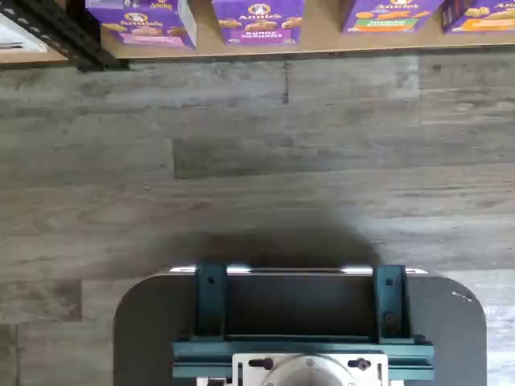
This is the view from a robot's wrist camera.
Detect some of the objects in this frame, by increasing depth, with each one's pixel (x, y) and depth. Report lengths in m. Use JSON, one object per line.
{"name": "purple snack box", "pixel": [171, 23], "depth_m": 0.779}
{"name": "purple snack box", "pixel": [241, 22], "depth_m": 0.801}

